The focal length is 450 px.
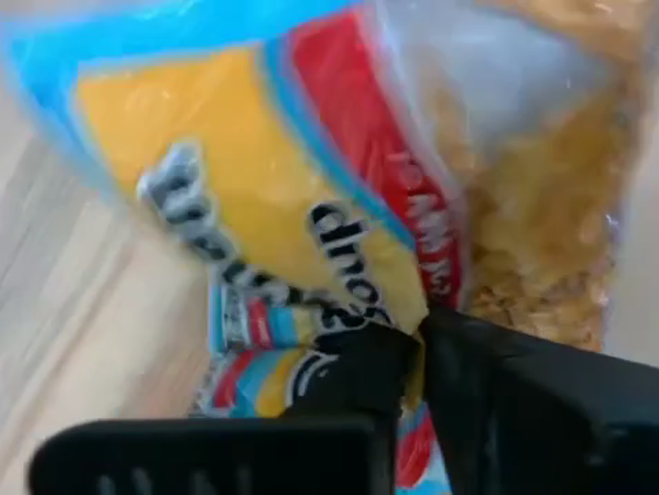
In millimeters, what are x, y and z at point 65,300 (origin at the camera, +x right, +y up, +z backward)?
(-73, -15, -130)

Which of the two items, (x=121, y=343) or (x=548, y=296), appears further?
(x=121, y=343)

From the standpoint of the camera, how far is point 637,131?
0.316ft

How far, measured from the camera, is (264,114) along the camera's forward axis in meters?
0.094

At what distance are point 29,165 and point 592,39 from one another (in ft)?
0.454

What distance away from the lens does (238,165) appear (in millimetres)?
97

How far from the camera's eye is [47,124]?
11.2 centimetres

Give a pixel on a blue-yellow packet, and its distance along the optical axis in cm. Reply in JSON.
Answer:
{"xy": [338, 194], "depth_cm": 9.7}

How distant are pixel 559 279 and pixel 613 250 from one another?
17 mm

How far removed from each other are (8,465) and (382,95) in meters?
0.167

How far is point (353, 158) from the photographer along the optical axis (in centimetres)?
9.5

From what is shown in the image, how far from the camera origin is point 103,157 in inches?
4.04

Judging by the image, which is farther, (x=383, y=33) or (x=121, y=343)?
(x=121, y=343)

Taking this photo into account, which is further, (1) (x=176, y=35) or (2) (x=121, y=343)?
(2) (x=121, y=343)

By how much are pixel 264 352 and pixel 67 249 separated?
61 millimetres

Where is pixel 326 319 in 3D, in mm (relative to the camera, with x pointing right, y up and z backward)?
(-1, -17, -106)

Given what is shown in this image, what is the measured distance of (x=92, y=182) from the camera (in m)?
0.117

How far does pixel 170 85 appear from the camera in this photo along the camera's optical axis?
0.315 ft
